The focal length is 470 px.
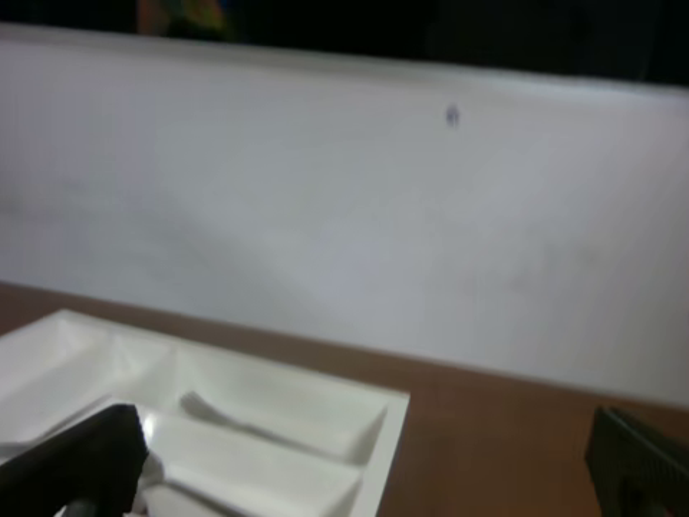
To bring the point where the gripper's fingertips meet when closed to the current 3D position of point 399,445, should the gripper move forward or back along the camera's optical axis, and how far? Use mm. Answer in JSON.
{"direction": "forward", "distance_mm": 390}

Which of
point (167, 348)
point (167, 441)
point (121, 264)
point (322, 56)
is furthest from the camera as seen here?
point (121, 264)

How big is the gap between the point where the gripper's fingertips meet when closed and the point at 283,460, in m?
0.327

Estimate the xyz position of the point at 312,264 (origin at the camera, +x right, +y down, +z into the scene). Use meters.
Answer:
(-0.044, 0.009, 0.652)

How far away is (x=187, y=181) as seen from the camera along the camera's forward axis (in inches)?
25.77

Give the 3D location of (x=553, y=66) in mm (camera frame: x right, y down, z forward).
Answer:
(259, -237, 564)

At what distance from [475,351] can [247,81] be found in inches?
18.58

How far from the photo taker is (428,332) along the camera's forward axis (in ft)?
2.124

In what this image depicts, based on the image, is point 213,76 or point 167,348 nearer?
point 167,348

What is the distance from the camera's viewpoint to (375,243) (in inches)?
24.67

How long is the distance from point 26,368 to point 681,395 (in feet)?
2.652

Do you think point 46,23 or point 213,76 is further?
point 46,23

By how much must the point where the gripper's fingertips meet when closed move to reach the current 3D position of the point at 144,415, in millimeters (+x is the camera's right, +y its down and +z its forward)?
(-183, 107, 328)

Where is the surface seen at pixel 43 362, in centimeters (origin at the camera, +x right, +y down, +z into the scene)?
(-34.8, 12.1, 54.8)

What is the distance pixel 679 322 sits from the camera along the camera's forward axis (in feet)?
1.880

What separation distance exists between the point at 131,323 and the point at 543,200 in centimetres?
59.0

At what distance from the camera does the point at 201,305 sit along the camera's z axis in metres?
0.707

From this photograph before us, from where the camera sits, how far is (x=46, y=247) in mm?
730

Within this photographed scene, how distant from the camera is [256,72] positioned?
59.6 cm

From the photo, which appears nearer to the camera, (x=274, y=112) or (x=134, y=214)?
(x=274, y=112)

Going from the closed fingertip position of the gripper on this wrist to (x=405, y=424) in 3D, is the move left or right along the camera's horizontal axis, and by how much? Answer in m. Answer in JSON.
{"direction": "right", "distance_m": 0.066}

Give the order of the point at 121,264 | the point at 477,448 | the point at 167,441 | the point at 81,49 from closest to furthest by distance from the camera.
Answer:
1. the point at 167,441
2. the point at 477,448
3. the point at 81,49
4. the point at 121,264

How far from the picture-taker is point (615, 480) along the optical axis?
0.271 ft

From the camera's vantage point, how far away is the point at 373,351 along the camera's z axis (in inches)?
26.49

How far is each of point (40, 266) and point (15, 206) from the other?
9.8cm

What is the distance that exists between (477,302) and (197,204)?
410 mm

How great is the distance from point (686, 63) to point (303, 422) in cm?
60.8
